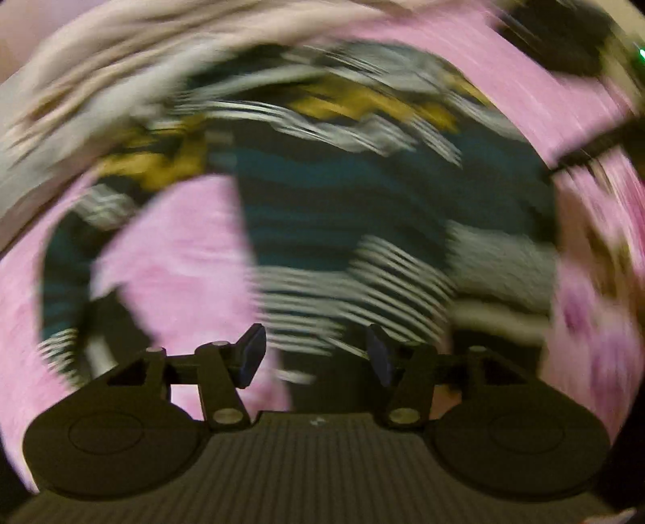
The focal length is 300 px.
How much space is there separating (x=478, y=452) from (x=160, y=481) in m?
0.07

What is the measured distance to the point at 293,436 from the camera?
5.8cm

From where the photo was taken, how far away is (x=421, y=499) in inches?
1.57

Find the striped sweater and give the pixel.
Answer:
(342, 202)

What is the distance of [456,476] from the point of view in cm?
4.4

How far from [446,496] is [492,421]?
0.03 meters

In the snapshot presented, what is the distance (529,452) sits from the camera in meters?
0.04

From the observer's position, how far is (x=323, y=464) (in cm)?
5.1

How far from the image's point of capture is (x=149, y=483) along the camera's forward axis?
3.9 centimetres

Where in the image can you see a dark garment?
(564, 40)

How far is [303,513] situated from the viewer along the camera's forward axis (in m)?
0.04

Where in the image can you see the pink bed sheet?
[181, 242]

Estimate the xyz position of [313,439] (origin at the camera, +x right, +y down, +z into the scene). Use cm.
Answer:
(-0.2, 3.8, 5.7)

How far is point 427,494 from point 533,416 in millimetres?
35

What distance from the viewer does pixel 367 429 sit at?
60 millimetres

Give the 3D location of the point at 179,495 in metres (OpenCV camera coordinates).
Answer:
(-0.026, 0.043, 0.039)
